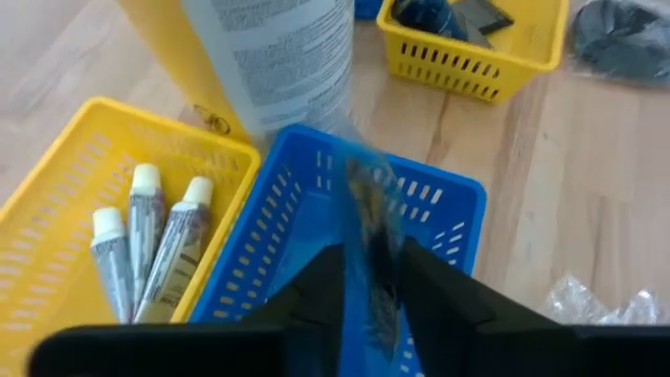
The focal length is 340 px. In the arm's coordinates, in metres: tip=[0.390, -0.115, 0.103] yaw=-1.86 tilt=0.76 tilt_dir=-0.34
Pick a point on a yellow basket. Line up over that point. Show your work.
Yellow basket: at (485, 73)
Where the gripper would land: (346, 293)
Error right in the image ≈ 0.090 m
Error up in the image ≈ 0.135 m
Image right, in the arm's axes = (cos(yaw), sin(yaw)) = (cos(-1.86), sin(-1.86)) = (-0.285, -0.958)
Image up, in the arm's axes = (-sin(yaw), cos(yaw)) = (0.958, -0.285)
Move = error right · image right + error up · image up = 0.090 · (-0.285, -0.958) + 0.135 · (0.958, -0.285) = (0.104, -0.125) m
Goal = tip + move = (0.390, -0.115) + (0.104, -0.125) = (0.494, -0.240) m
Distance to move = √(0.104² + (-0.125)²) = 0.163 m
Already lined up (within 0.02 m)? 0.163 ≥ 0.02, so no
